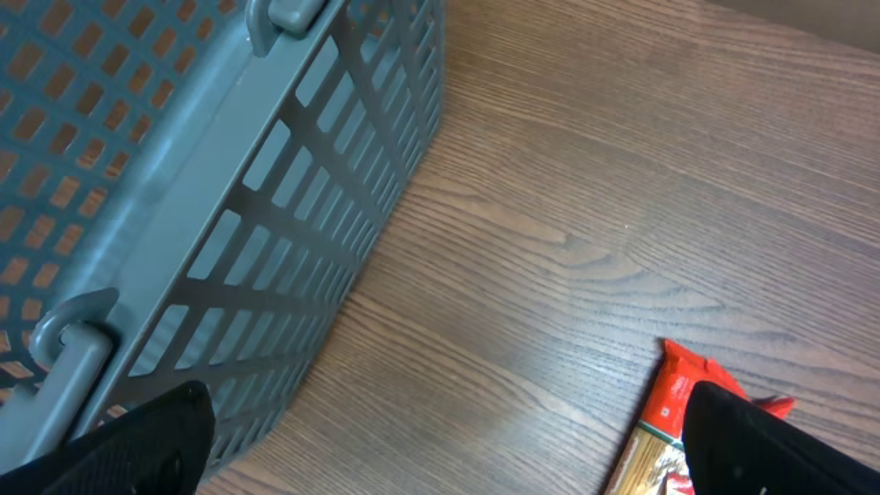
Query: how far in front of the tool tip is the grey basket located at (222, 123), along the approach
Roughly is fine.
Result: Roughly 5 cm.
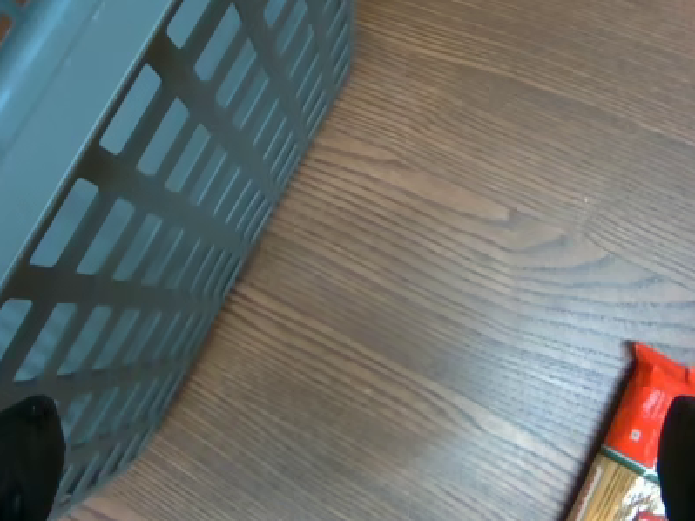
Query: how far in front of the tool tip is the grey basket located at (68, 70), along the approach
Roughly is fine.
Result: Roughly 5 cm.
